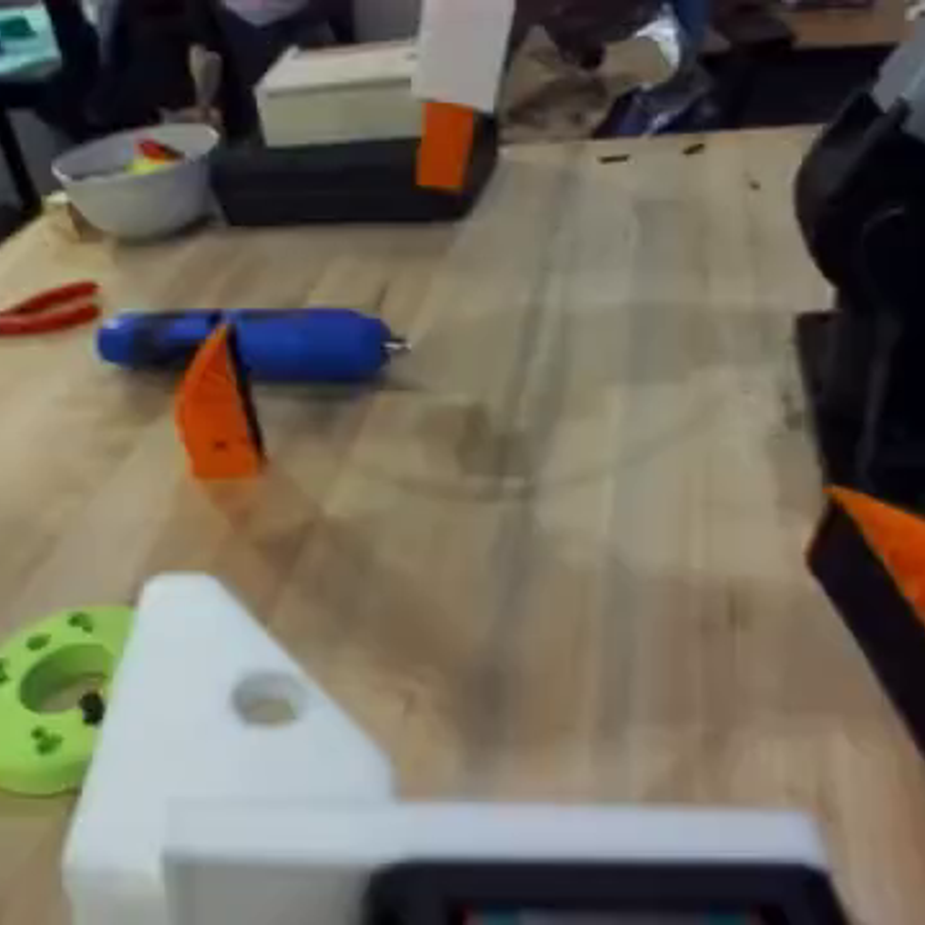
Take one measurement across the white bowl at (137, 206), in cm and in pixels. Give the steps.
Real span: about 12.0 cm
Edges: (70, 197), (207, 172)
Span in pixels = sqrt((207 - 70)^2 + (197 - 172)^2) = 139 px
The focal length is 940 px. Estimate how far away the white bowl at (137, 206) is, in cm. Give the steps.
Distance = focal length * real span / span in pixels = 940 * 12.0 / 139 = 81.2 cm
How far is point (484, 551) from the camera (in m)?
0.446
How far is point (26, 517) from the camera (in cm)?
52.1
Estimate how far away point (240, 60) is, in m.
0.910
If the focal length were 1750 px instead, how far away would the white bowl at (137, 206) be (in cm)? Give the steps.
Distance = focal length * real span / span in pixels = 1750 * 12.0 / 139 = 151.1 cm
